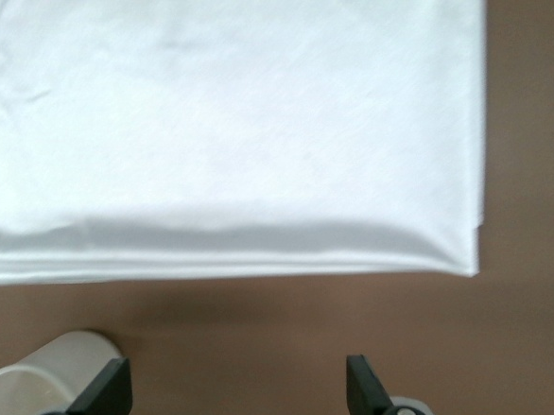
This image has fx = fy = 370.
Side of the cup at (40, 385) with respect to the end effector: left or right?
left
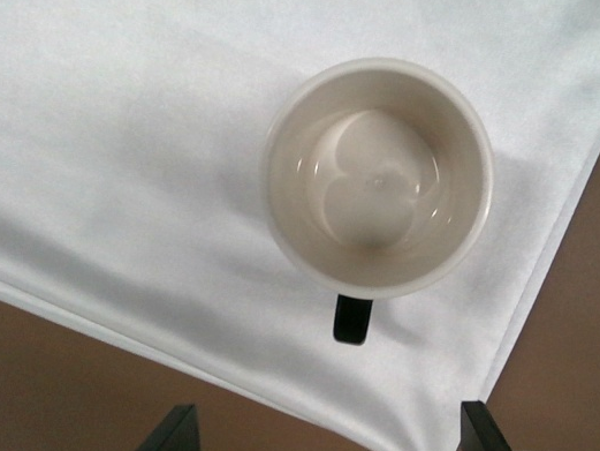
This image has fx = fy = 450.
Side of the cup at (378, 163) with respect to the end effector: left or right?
right
